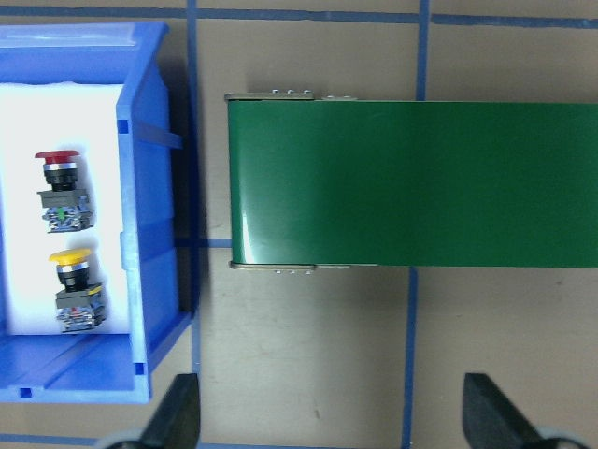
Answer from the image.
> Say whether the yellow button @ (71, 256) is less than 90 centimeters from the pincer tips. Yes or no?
yes
